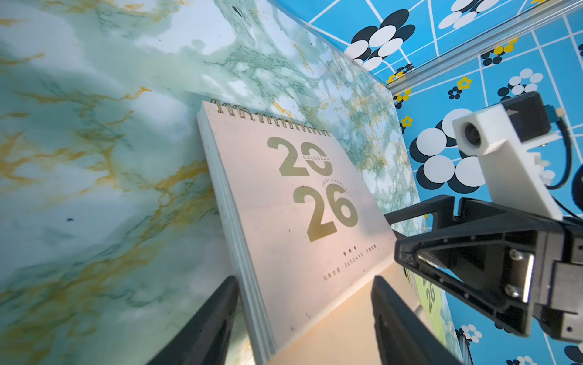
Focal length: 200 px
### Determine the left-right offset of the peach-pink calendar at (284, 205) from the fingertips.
left: 11 millimetres

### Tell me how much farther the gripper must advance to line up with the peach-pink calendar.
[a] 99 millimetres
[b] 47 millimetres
b

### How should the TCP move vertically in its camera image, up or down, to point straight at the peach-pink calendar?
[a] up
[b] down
a

